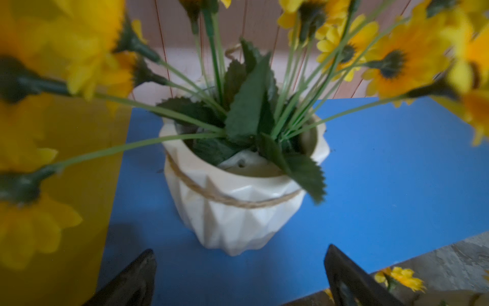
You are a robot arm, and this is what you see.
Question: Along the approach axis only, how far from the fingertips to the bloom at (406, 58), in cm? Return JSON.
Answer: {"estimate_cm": 3.5}

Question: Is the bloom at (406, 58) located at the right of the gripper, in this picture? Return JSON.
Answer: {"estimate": true}

